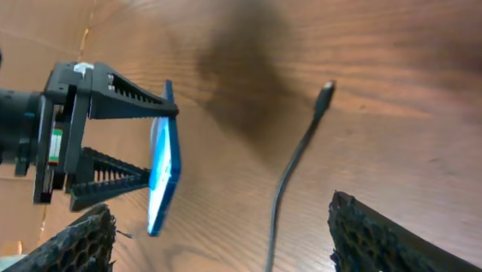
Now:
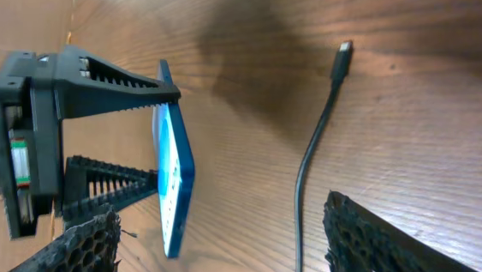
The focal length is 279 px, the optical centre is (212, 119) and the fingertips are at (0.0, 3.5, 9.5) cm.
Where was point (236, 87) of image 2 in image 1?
[230, 104]
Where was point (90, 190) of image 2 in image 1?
[95, 176]
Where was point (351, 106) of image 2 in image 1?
[327, 135]
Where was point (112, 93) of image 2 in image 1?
[129, 105]
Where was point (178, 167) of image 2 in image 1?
[170, 165]
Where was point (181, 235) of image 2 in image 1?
[164, 216]
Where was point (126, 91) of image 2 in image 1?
[138, 105]
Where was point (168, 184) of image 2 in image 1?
[158, 179]
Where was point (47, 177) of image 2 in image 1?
[71, 159]
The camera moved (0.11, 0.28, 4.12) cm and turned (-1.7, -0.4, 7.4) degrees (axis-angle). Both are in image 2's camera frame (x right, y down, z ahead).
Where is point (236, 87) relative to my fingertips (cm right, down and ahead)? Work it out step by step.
Same point in image 1: (230, 104)
Lens distortion: small
With the camera's turn undone = (230, 104) rotated by (1.7, 0.4, -7.4) degrees = (229, 93)
Disparity in x = 229 - 236 = -7 px, too small to triangulate
Depth by eye ≈ 30.0 cm
Right of the camera = (x - centre x) × depth / focal length = (236 - 212) × 30.0 / 279 = 2.6 cm
Down from the camera = (y - centre y) × depth / focal length = (87 - 119) × 30.0 / 279 = -3.4 cm
From the fingertips = (right, down, depth) - fingertips = (2.6, -3.4, 30.0) - (0.0, 3.5, 9.5) = (2.6, -6.9, 20.5) cm
Between the fingers? no
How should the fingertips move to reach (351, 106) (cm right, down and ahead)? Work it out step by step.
Same point in image 1: (327, 135)
Lens distortion: small
With the camera's turn undone = (327, 135) rotated by (1.7, 0.4, -7.4) degrees = (330, 112)
Disparity in x = 330 - 351 = -21 px
Pixels from centre = 330 - 212 = 118 px
Depth = (focal length × move right - pixels from centre × move ahead) / disparity = (279 × 0.11 - 118 × 4.12) / (-21) = (30.69 - 486.16) / (-21) = -455.47 / (-21) = 21.7 cm
Right of the camera = (x - centre x) × depth / focal length = (351 - 212) × 21.7 / 279 = 10.8 cm
Down from the camera = (y - centre y) × depth / focal length = (106 - 119) × 21.7 / 279 = -1.0 cm
From the fingertips = (right, down, depth) - fingertips = (10.8, -1.0, 21.7) - (0.0, 3.5, 9.5) = (10.8, -4.5, 12.2) cm
Between the fingers? no
